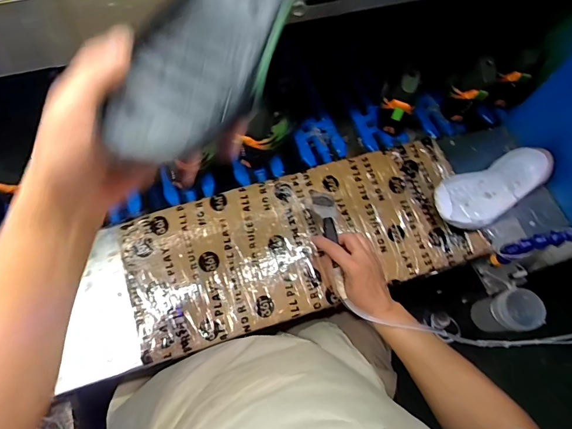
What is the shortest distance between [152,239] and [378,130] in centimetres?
50.2

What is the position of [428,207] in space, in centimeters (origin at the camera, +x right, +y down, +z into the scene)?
(25.8, -1.3, 69.4)

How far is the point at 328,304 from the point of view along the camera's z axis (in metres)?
0.613

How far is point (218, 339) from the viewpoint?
0.563 metres

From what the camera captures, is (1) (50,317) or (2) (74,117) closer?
(2) (74,117)

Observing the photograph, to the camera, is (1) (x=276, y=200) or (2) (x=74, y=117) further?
(1) (x=276, y=200)

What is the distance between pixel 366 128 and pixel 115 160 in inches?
24.58

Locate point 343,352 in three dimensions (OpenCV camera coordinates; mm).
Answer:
(85, 204, 557)

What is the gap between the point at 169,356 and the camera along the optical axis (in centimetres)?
54.7

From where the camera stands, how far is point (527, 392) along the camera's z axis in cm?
143.7

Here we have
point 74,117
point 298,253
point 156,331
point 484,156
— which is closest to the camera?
point 74,117

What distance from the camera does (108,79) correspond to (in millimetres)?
237

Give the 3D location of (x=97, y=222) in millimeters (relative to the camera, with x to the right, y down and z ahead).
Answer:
(-149, 6, 285)

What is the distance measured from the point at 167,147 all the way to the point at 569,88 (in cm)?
82.2

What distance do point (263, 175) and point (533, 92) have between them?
603mm

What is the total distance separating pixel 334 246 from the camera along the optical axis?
0.567 meters

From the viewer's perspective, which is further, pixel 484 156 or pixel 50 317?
pixel 484 156

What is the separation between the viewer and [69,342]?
54.9 centimetres

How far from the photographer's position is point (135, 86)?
0.866ft

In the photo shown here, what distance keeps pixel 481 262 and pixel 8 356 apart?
72.6cm

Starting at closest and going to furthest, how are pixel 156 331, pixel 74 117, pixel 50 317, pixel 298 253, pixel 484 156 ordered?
1. pixel 74 117
2. pixel 50 317
3. pixel 156 331
4. pixel 298 253
5. pixel 484 156

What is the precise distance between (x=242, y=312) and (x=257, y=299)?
0.032 meters

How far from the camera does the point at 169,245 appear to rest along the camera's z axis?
0.601 m
